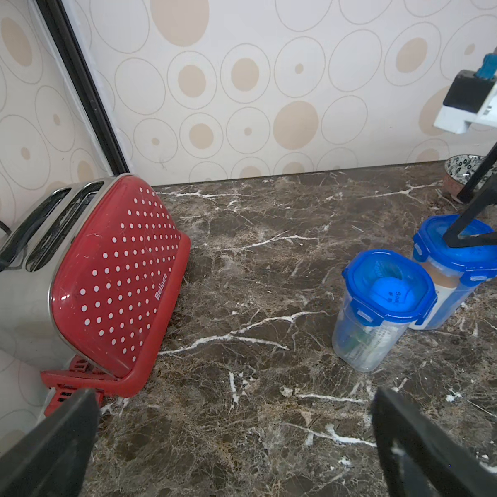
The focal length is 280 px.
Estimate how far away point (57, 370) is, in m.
0.398
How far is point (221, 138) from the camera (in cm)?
66.9
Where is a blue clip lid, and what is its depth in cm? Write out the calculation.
Location: (388, 283)
Opposite edges: (347, 289), (433, 285)
Apparent size = sqrt((433 - 347)^2 + (289 - 285)^2) = 86 px
Physical size: about 8.6 cm
Distance from the camera = focal length * physical size / apparent size = 280 * 8.6 / 86 = 28.0 cm
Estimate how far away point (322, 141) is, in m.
0.678
